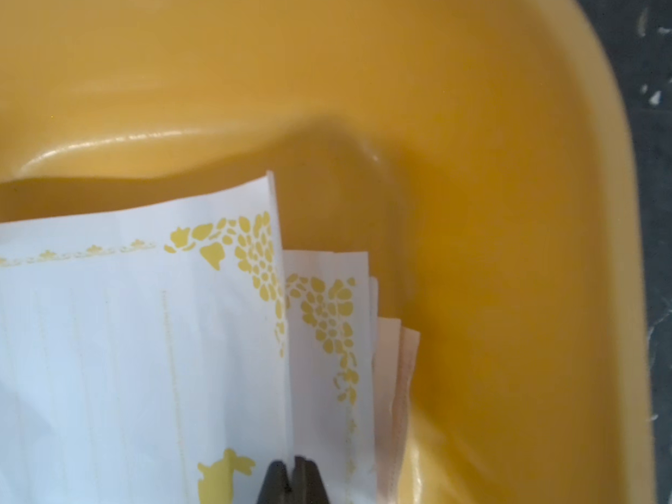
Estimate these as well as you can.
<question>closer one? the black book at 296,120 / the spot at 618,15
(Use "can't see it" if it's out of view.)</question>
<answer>can't see it</answer>
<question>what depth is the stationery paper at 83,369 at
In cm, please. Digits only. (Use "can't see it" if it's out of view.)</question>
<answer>9.2</answer>
